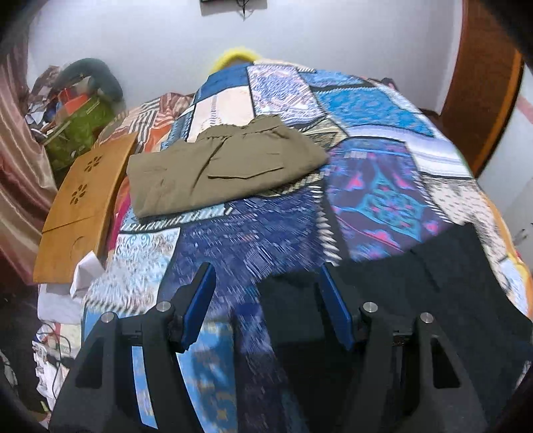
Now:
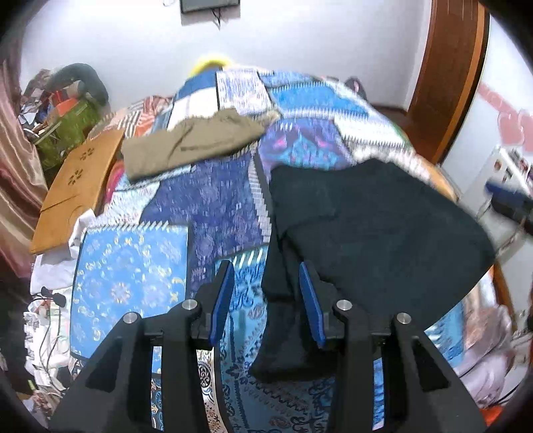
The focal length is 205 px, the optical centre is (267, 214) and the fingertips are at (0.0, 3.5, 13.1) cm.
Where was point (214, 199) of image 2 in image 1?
[266, 272]
